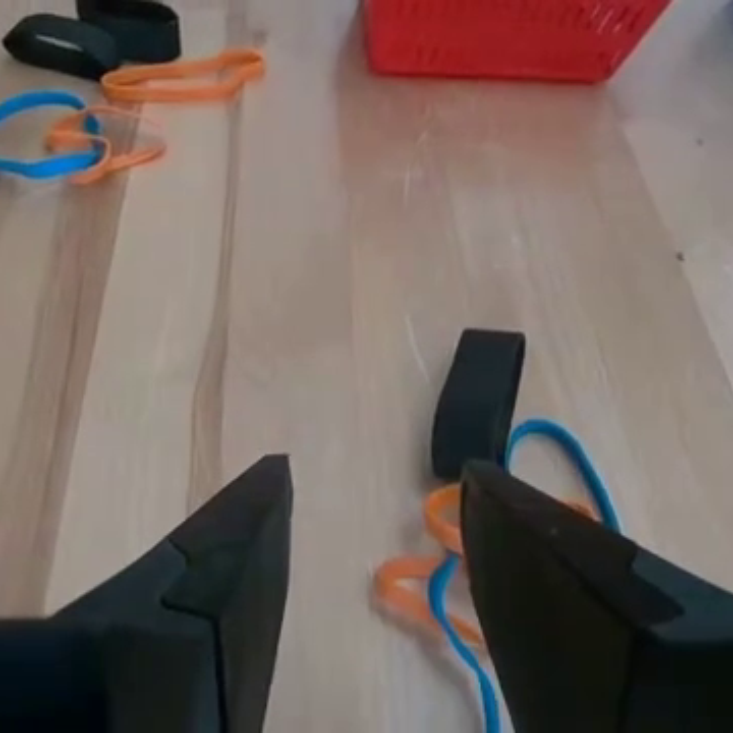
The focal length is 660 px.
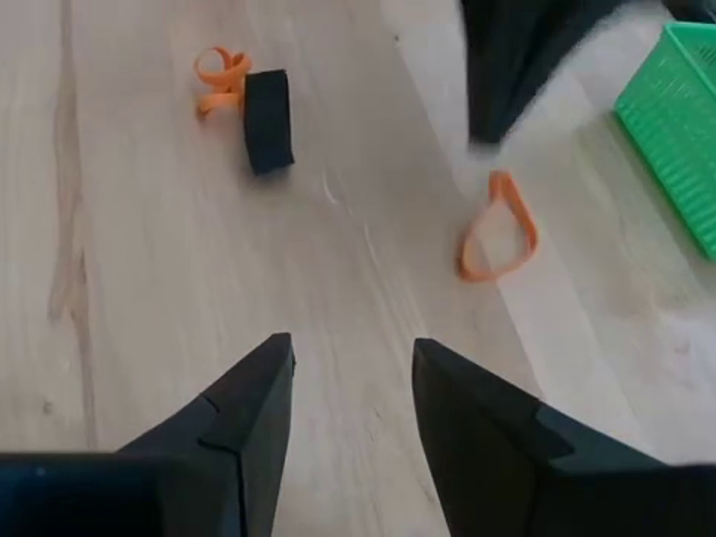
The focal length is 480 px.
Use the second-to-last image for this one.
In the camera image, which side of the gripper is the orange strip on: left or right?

left

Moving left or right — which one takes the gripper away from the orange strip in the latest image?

left

